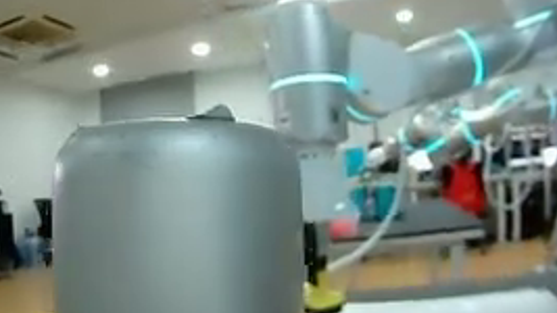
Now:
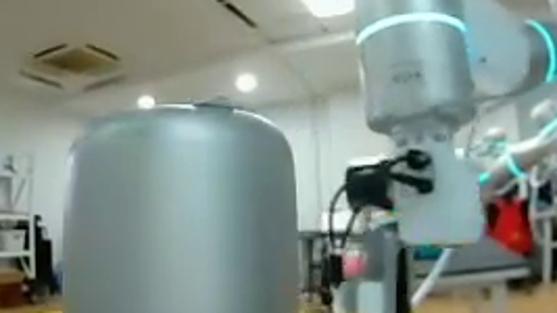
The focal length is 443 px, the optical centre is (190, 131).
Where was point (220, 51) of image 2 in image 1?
[175, 19]
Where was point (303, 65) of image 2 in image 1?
[258, 32]
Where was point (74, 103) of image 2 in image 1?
[29, 74]
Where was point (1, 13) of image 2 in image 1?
out of view
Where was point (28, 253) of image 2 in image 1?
out of view
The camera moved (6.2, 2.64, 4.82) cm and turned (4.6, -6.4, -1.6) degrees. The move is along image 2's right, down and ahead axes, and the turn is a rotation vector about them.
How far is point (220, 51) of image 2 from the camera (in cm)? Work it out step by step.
In image 1: (175, 19)
Lens distortion: small
Without the rotation = (175, 19) rotated by (-4.6, 6.4, 1.6) degrees = (227, 56)
Disparity in x = 227 - 220 = 7 px, too small to triangulate
Estimated depth ~ 437.5 cm
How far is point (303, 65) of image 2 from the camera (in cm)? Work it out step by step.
In image 1: (258, 32)
Lens distortion: small
Without the rotation = (258, 32) rotated by (-4.6, 6.4, 1.6) degrees = (311, 70)
Disparity in x = 311 - 303 = 8 px, too small to triangulate
Estimated depth ~ 461.6 cm
